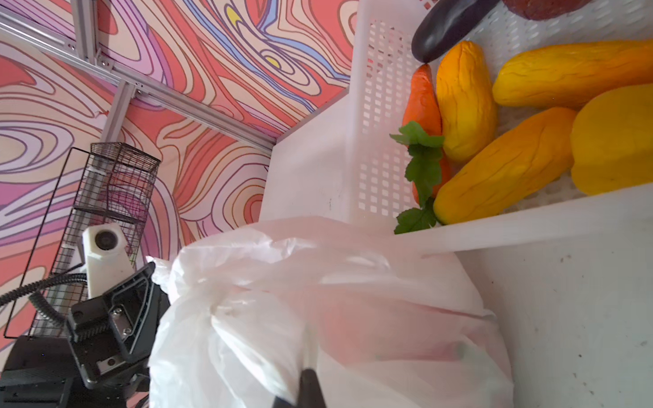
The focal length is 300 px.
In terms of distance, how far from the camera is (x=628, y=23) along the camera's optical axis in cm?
25.4

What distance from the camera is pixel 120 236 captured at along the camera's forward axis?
12.14 inches

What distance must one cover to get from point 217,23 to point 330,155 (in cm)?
30.2

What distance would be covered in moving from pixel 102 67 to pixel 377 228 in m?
0.71

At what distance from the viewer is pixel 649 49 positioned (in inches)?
8.09

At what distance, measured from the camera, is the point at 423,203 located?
301 mm

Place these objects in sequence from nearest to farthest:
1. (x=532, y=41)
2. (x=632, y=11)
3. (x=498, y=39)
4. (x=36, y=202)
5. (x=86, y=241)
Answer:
(x=632, y=11) → (x=86, y=241) → (x=532, y=41) → (x=498, y=39) → (x=36, y=202)

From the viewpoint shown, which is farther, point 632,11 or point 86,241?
point 86,241

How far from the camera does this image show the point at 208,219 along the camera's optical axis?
757 mm

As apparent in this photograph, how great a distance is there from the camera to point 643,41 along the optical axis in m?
0.21

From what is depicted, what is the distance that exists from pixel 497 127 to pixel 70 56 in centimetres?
80.7

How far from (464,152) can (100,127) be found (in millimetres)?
736

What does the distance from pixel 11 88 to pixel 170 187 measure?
34.4 centimetres

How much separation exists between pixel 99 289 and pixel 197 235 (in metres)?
0.46

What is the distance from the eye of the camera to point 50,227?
0.56 m

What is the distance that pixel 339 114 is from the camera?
0.59m

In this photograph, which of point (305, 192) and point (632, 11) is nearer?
point (632, 11)

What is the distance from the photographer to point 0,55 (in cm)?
55.6

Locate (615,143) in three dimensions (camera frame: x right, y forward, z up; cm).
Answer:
(16.4, 18.8, 3.2)

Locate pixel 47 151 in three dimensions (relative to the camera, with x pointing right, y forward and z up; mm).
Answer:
(-581, 579, 102)

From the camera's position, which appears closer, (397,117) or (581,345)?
(581,345)

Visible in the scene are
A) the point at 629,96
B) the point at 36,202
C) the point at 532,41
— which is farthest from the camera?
the point at 36,202

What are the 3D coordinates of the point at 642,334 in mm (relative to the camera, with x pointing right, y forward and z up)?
(198, 206, -77)
